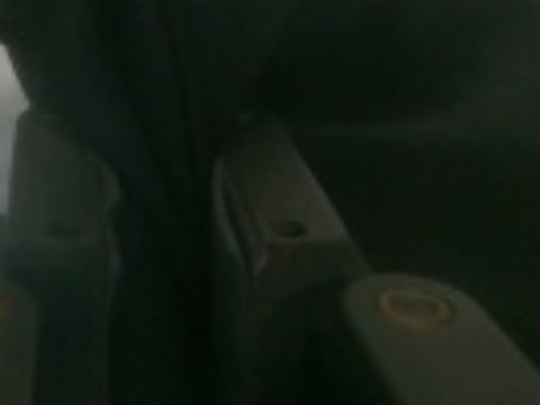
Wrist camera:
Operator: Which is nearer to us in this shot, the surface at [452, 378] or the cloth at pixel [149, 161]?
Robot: The surface at [452, 378].
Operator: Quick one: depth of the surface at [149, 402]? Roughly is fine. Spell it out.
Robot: Ten centimetres.
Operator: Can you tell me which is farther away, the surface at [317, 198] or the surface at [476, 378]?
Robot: The surface at [317, 198].
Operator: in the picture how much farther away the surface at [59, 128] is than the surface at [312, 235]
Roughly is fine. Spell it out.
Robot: Two centimetres.
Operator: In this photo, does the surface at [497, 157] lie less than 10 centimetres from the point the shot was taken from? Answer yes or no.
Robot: No.
